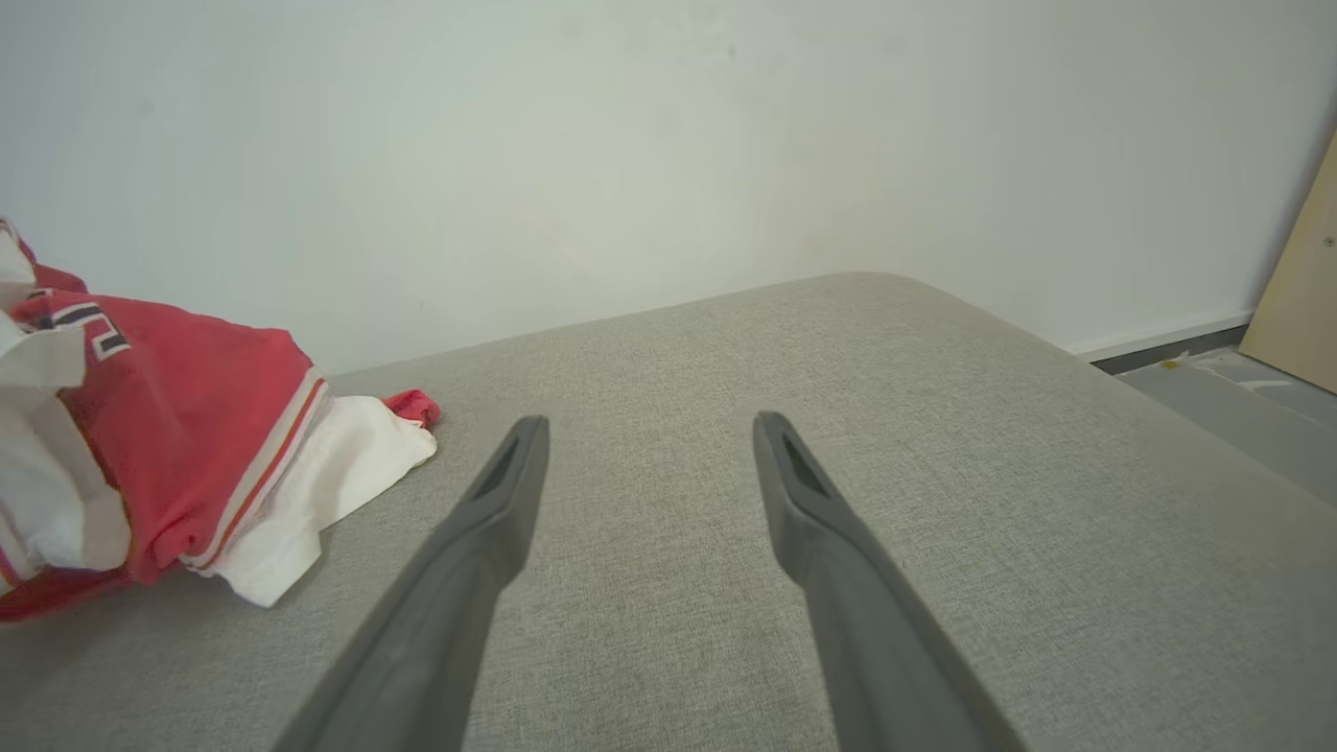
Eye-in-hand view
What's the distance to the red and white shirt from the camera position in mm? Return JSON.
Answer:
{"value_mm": 228}
